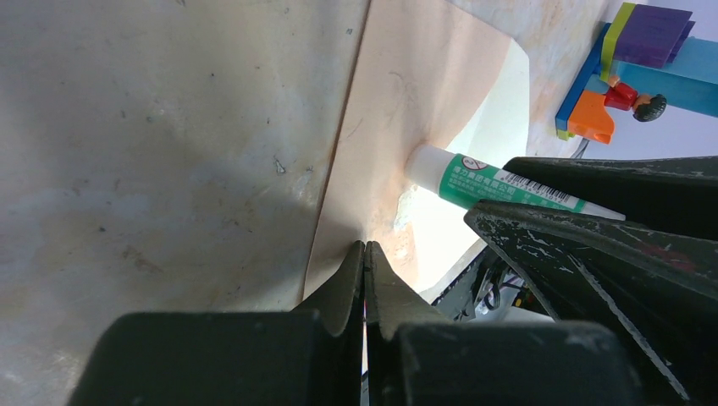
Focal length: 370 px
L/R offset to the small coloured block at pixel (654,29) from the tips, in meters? right by 0.229
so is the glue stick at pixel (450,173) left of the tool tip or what No
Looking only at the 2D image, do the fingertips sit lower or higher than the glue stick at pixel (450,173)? Lower
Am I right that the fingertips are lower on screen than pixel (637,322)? No
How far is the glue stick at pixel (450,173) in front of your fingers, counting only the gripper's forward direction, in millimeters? 16
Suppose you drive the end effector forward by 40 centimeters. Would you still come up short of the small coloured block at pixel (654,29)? No
